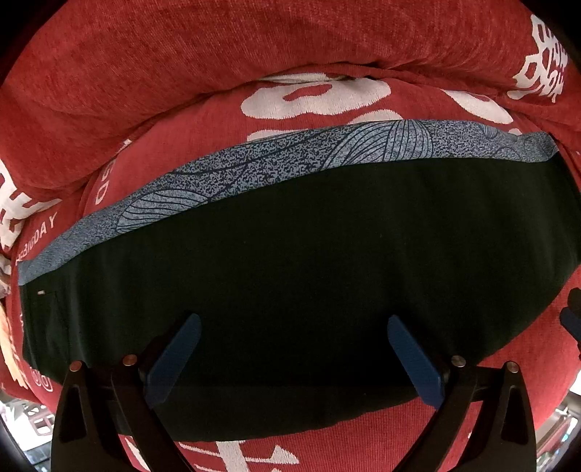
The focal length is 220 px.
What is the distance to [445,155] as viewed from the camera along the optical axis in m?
0.126

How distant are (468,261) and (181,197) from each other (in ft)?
0.644

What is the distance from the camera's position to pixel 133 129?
7.88 inches

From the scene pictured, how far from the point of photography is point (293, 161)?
140 mm

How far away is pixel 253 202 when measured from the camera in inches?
5.41

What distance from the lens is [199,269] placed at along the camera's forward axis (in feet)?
0.433

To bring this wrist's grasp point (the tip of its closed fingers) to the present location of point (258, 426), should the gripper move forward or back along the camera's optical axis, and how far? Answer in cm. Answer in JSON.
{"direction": "back", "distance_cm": 3.2}

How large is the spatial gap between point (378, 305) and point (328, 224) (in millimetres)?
52

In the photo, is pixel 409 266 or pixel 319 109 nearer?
pixel 409 266

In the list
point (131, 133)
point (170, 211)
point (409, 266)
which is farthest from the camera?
point (131, 133)

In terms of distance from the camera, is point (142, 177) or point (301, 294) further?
point (142, 177)

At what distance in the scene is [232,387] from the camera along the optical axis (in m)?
0.109

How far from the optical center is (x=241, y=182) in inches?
5.66

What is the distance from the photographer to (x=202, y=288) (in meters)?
0.129

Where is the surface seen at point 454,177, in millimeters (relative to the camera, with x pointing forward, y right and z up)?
(119, 112, 48)

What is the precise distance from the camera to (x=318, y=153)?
0.139 metres

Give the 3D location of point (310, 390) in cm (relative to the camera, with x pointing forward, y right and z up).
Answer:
(10.3, 1.1, -7.7)

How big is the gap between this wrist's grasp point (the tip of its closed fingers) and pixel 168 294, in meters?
0.079

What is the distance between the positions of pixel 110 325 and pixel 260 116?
0.220 meters

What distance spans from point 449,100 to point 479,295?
181 millimetres

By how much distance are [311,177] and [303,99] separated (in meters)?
0.092

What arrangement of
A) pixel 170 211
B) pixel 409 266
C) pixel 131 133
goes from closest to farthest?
pixel 409 266
pixel 170 211
pixel 131 133

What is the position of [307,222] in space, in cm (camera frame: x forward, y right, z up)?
(12.6, 1.0, 1.3)

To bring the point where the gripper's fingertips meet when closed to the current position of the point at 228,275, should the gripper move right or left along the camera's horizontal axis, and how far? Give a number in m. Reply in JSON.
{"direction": "left", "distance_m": 0.035}

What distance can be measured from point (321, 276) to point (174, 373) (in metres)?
0.088

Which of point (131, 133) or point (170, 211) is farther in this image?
point (131, 133)

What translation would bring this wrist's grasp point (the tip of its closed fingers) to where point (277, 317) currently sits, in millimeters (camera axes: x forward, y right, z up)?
(-13, -6, -3)
